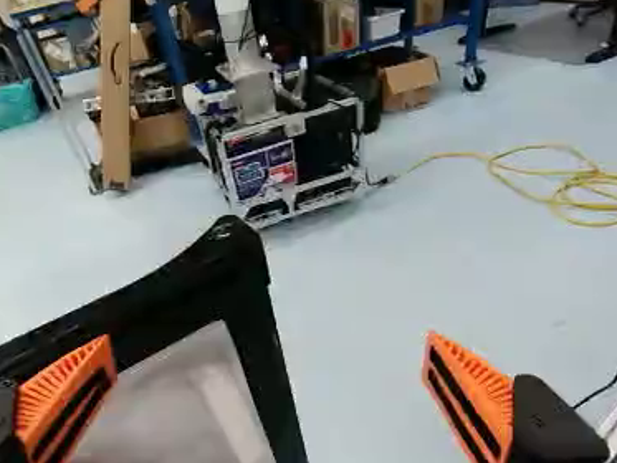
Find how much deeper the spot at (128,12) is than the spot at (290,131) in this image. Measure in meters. 0.36
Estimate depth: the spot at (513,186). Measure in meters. 1.73
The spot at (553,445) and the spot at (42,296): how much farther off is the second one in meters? 1.32
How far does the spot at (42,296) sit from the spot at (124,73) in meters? 1.13
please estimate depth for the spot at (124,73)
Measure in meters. 1.89
